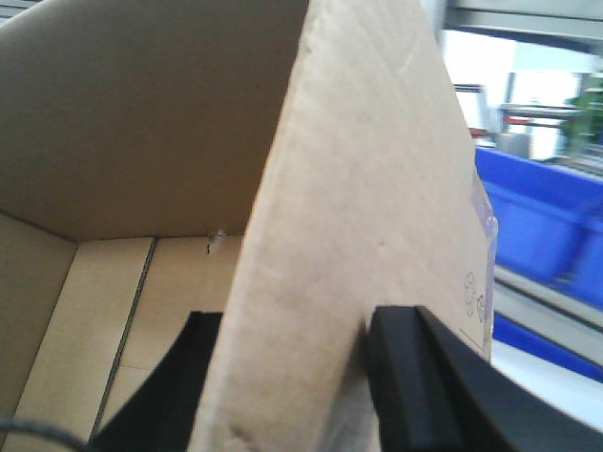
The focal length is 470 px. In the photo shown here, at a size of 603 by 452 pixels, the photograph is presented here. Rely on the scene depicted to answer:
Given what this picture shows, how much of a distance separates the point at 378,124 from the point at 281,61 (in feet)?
0.303

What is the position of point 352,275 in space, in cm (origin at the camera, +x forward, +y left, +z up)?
(10.4, -1.1, -1.1)

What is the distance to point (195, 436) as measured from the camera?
69 millimetres

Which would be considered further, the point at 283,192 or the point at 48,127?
the point at 48,127

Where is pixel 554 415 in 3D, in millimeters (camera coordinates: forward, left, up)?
(67, -35, -26)

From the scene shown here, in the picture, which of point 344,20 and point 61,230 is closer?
point 344,20

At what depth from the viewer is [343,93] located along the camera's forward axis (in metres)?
0.098

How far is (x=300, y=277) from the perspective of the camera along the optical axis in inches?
3.40

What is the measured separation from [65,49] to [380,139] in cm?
16.2

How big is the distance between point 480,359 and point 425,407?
1.5 centimetres

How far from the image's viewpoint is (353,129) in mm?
102

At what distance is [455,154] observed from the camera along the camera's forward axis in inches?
7.03

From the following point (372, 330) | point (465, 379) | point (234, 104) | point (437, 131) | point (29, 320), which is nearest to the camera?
point (465, 379)

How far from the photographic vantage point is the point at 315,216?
0.297 ft

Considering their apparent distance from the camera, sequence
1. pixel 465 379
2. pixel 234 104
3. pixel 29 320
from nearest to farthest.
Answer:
pixel 465 379 → pixel 234 104 → pixel 29 320

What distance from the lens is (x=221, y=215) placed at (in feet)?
1.237

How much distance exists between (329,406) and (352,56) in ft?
0.240

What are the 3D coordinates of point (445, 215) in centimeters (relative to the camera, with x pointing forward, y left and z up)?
(17.0, -5.1, 0.4)

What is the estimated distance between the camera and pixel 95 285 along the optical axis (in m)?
0.436

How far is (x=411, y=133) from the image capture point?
140 mm

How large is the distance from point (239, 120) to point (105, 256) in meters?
0.269

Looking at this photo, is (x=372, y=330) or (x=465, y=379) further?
(x=372, y=330)

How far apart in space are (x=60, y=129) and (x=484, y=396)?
28.1cm
